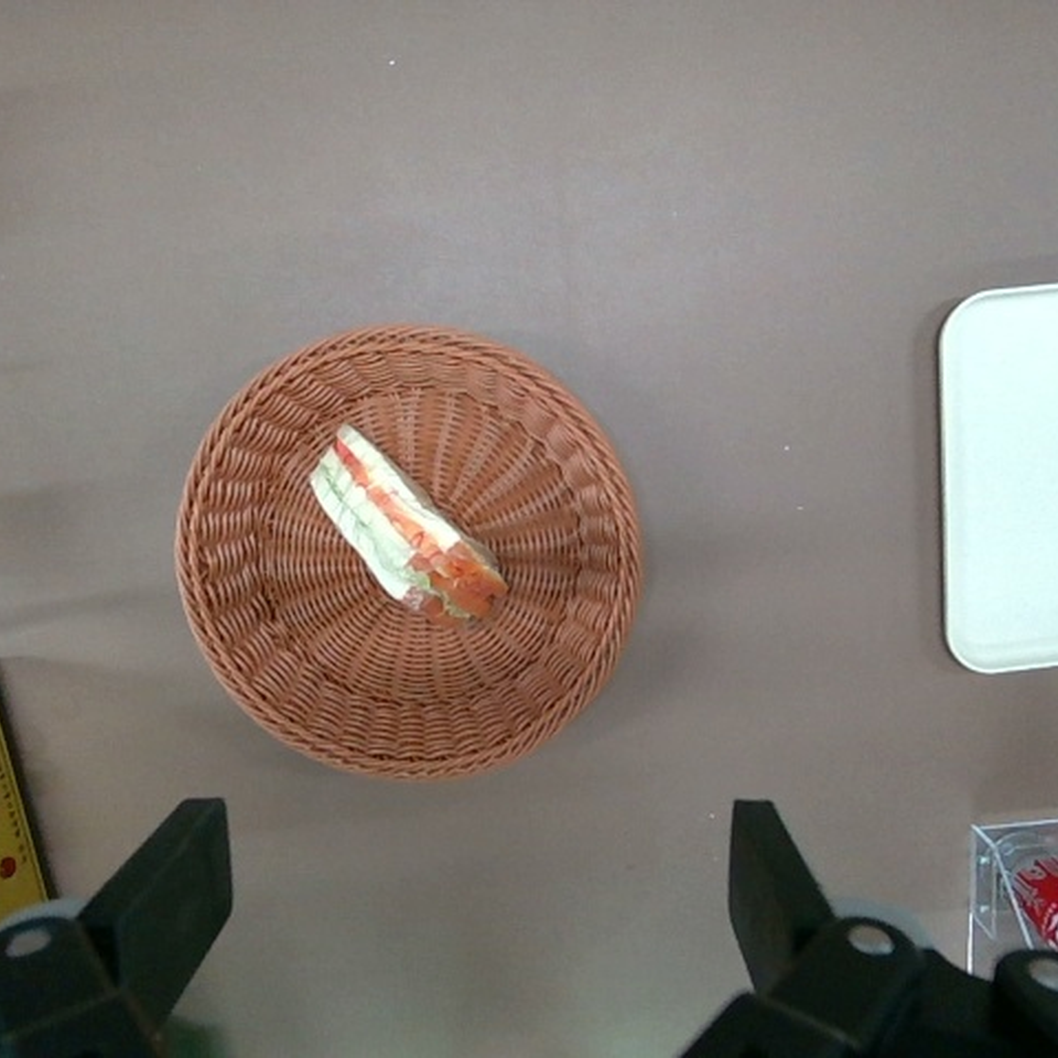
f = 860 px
### What's the camera depth reading for the round reddish-brown wicker basket at (247, 640) in m? Digits only.
0.568

### How far does the round reddish-brown wicker basket at (247, 640) sit from the sandwich at (406, 525) in m? Digits only.
0.164

### Please work out how wide the round reddish-brown wicker basket at (247, 640) is. Measure in m. Digits only.
0.291

### Camera-to-sandwich at (406, 525) range in m? Digits only.
0.485

